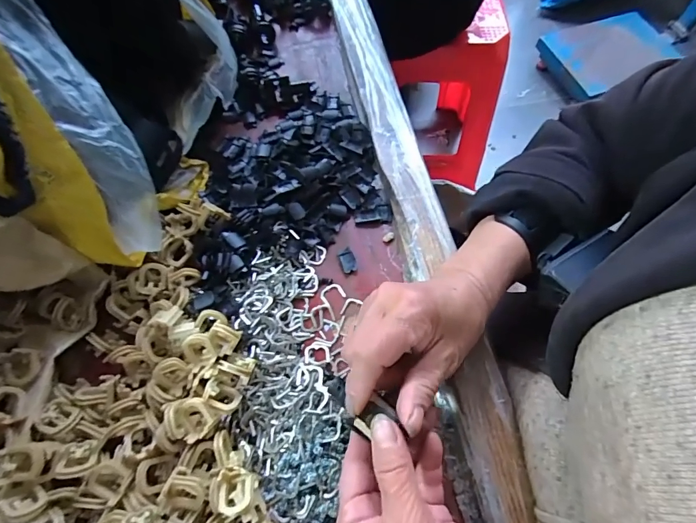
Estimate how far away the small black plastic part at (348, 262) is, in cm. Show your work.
Edges: (343, 250), (353, 273)
True span ~ 2.2 cm
Apparent span = sqrt((353 - 343)**2 + (273 - 250)**2) = 25 px
Focal length ~ 400 px
Distance = focal length * true span / apparent span = 400 * 2.2 / 25 = 35.2 cm
